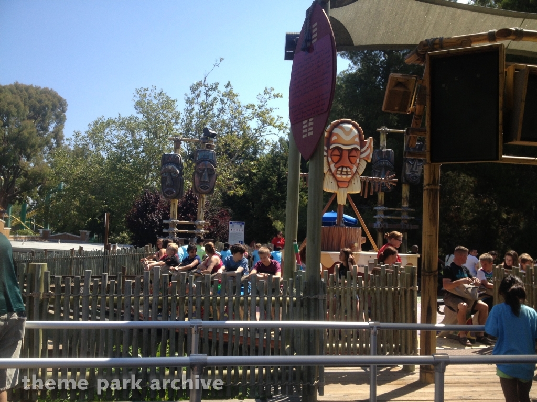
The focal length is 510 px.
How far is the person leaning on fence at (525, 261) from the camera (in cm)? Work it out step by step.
Edge pixels: (525, 253), (525, 272)
Physical size ≈ 32.4 cm
Size in the image = 272 − 253 = 19 px
Distance from the camera = focal length × physical size / size in the image = 510 × 32.4 / 19 = 869.7 cm
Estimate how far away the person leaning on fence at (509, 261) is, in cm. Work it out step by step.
Edge pixels: (510, 250), (510, 269)
Physical size ≈ 34.6 cm
Size in the image = 269 − 250 = 19 px
Distance from the camera = focal length × physical size / size in the image = 510 × 34.6 / 19 = 928.7 cm
